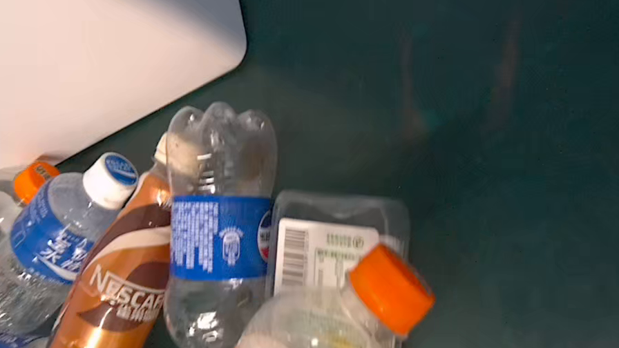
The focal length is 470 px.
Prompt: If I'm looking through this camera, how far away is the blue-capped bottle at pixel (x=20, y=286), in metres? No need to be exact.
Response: 0.33 m

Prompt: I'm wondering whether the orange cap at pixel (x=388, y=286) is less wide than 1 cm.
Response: no

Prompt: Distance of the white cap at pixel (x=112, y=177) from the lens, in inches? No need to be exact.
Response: 12 in

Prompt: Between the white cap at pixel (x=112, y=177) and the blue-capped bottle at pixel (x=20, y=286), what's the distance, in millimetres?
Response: 106 mm

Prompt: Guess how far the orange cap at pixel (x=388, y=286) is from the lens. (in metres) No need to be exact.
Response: 0.17 m

